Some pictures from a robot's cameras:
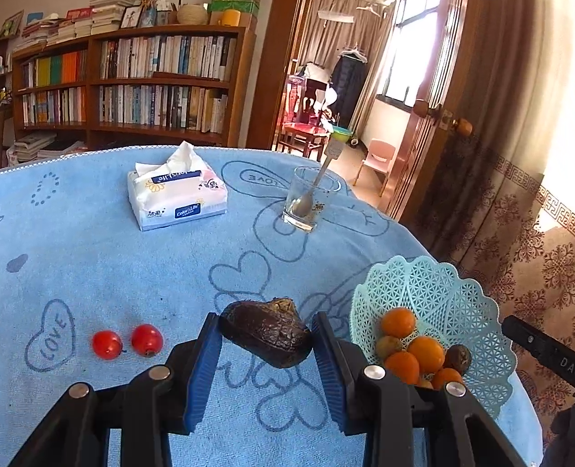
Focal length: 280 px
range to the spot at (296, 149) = 2839 mm.
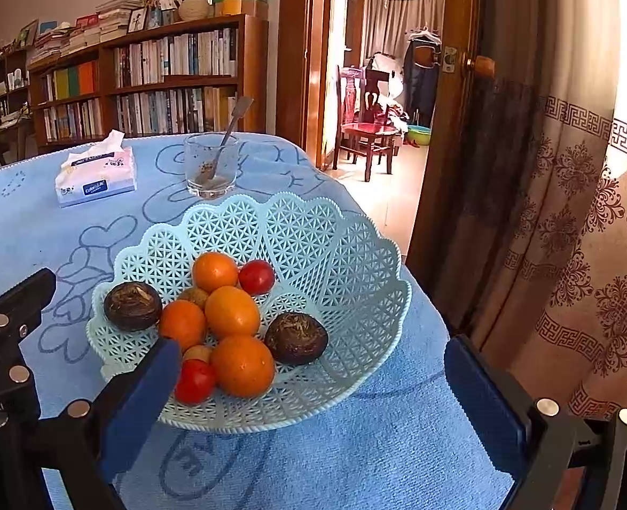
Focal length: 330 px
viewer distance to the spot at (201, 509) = 127 mm.
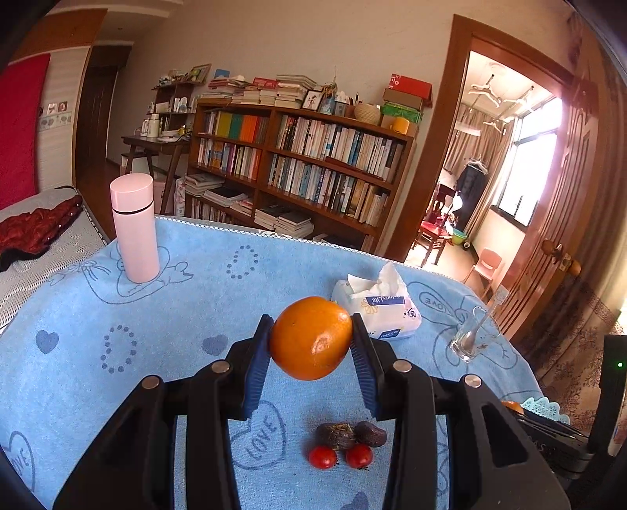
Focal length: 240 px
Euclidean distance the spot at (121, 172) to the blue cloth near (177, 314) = 3144 mm.
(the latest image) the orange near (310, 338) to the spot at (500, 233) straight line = 3972 mm.
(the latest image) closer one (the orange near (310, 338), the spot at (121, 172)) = The orange near (310, 338).
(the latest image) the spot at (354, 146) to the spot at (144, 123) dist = 2095 mm.
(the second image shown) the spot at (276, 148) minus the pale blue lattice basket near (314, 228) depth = 247 mm.
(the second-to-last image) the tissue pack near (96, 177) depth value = 382 mm.
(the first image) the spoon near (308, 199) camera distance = 384 mm.
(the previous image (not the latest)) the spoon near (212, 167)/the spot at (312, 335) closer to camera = The spot at (312, 335).
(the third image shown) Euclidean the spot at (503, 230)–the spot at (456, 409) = 3971 mm.
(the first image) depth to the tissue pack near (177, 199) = 330 mm.
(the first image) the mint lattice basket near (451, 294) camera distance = 305 mm.
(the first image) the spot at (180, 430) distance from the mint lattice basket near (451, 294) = 345 mm.
